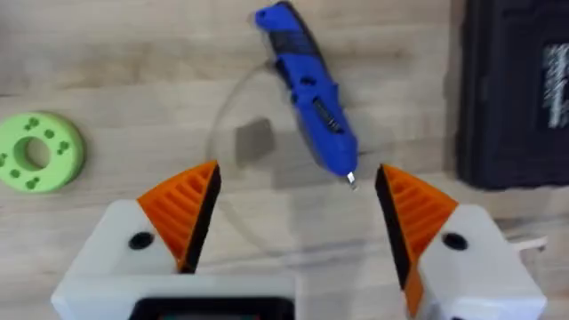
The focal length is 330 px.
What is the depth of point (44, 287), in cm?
39.3
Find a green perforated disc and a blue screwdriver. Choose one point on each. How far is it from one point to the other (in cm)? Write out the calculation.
Green perforated disc: pixel (28, 178), depth ≈ 35.6 cm
Blue screwdriver: pixel (300, 68), depth ≈ 35.3 cm
Gap across the image ≈ 32.2 cm
Depth gap = 35.6 - 35.3 = 0.3 cm
Total distance = √(gap across the image² + depth gap²) = √(32.2² + 0.3²) = 32.2 cm
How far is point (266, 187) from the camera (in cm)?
40.6
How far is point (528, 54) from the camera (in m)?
0.35
